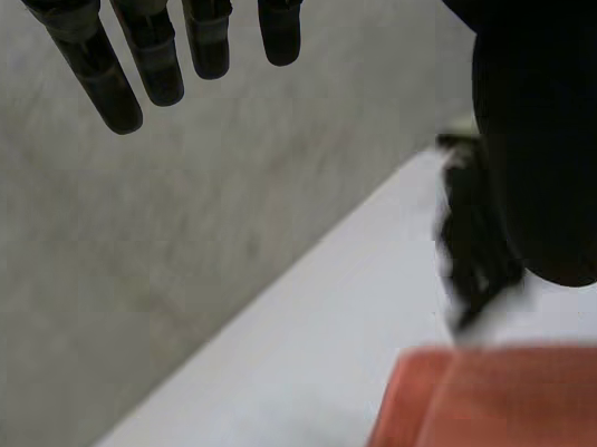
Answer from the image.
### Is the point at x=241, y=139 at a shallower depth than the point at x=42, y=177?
No

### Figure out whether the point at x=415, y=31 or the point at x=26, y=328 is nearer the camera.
The point at x=26, y=328

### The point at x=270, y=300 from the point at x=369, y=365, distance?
0.304 m

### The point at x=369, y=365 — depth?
0.400 m

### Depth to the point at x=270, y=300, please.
0.684 m

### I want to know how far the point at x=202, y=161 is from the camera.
0.700 m

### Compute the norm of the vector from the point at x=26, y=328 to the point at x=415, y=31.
0.944 m

